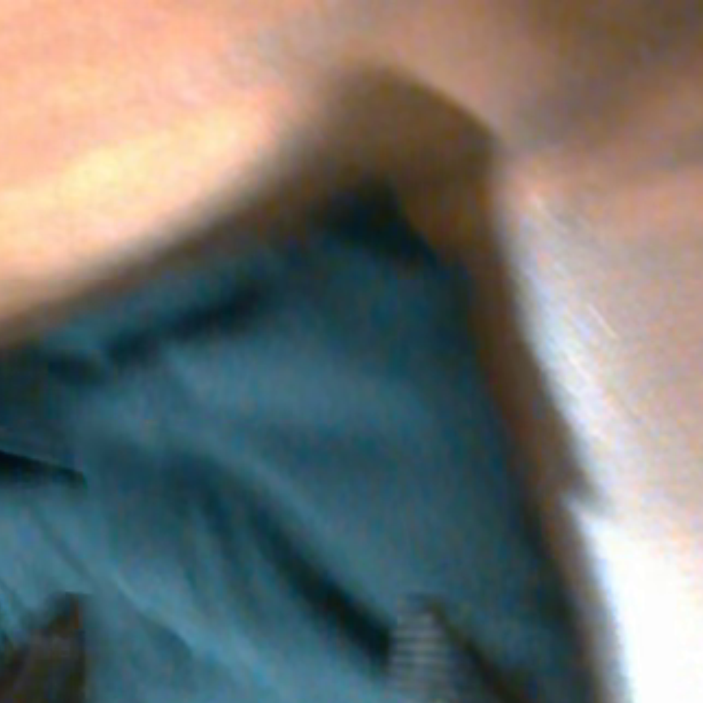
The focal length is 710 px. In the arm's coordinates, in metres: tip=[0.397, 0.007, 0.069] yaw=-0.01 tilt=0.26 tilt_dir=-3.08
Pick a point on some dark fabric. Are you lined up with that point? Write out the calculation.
Dark fabric: pixel (217, 461)
Where the gripper would land: (328, 434)
Offset right in the image ≈ -0.024 m
Offset up in the image ≈ -0.011 m
Image right, in the arm's axes = (cos(yaw), sin(yaw)) = (cos(-0.01), sin(-0.01)) = (1.000, -0.010)
Image up, in the arm's axes = (-sin(yaw), cos(yaw)) = (0.010, 1.000)
Move = offset right × image right + offset up × image up = -0.024 × (1.000, -0.010) + (-0.011) × (0.010, 1.000) = (-0.024, -0.011) m
New position = tip + move = (0.397, 0.007) + (-0.024, -0.011) = (0.373, -0.004) m
Length of the move = √((-0.024)² + (-0.011)²) = 0.026 m
Lined up (within 0.02 m)? 0.026 ≥ 0.02, so no
